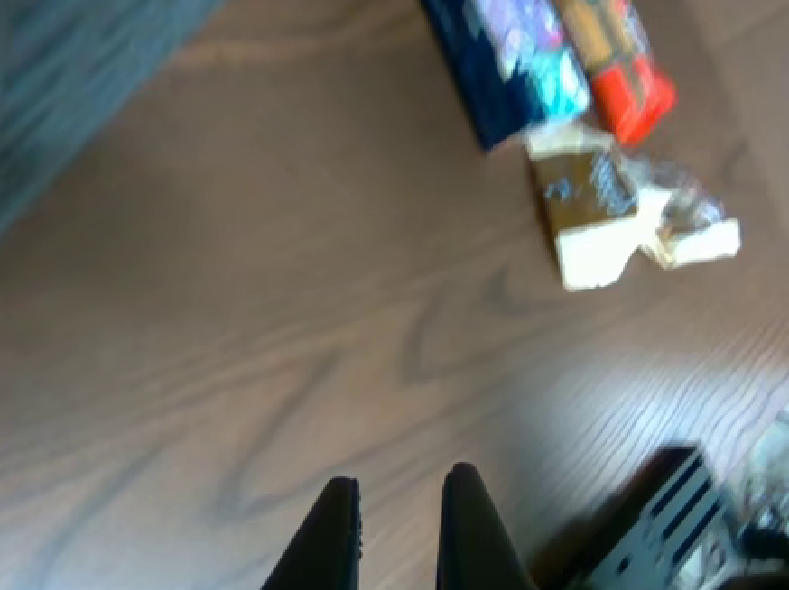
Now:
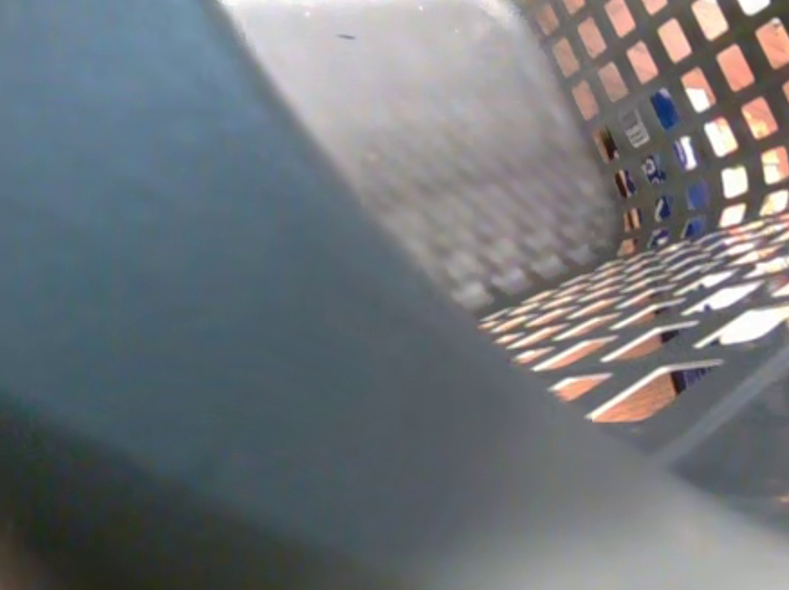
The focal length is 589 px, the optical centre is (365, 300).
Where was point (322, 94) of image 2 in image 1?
out of view
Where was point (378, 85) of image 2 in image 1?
out of view
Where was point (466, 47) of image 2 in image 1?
out of view
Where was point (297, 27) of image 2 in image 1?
out of view
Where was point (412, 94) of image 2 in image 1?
out of view
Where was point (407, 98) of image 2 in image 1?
out of view
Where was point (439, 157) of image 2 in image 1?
out of view
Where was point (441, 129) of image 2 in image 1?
out of view
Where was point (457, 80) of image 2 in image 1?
out of view
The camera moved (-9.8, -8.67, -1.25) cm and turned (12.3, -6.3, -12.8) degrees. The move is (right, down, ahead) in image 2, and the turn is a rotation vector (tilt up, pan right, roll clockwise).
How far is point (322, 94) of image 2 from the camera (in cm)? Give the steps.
Match in image 1: out of view, so can't triangulate
Depth by eye ≈ 34.7 cm
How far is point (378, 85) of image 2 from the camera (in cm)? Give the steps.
Match in image 1: out of view, so can't triangulate
Depth by eye ≈ 36.8 cm
